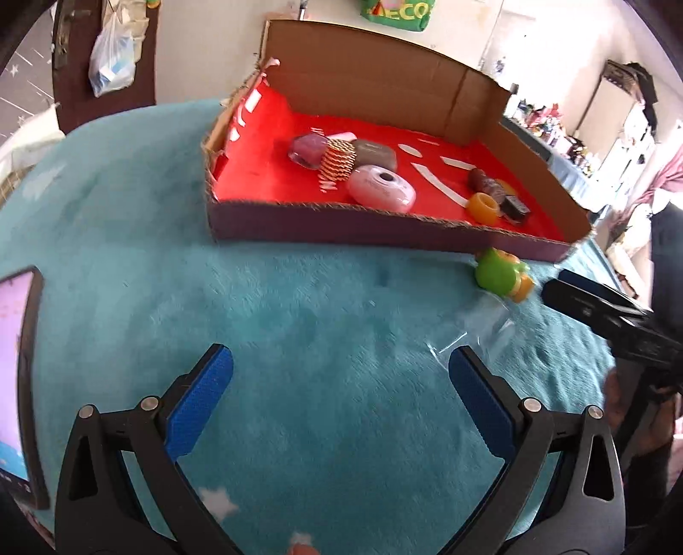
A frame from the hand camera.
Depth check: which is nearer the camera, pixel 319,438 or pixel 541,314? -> Pixel 319,438.
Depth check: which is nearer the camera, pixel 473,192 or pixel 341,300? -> Pixel 341,300.
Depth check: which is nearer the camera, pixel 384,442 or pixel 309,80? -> Pixel 384,442.
